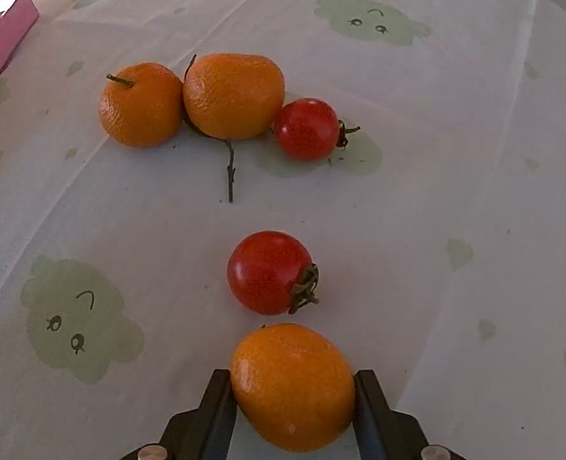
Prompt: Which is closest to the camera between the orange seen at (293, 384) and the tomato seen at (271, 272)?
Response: The closer one is the orange.

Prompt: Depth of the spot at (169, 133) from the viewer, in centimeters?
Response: 15.9 cm, roughly.

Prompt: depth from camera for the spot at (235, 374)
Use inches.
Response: Depth: 4.1 in.

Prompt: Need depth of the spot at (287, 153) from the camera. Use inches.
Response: It's roughly 6.0 in from the lens.

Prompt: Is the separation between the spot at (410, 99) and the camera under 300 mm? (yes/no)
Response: Yes

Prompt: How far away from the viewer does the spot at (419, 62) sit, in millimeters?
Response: 181 mm, roughly.

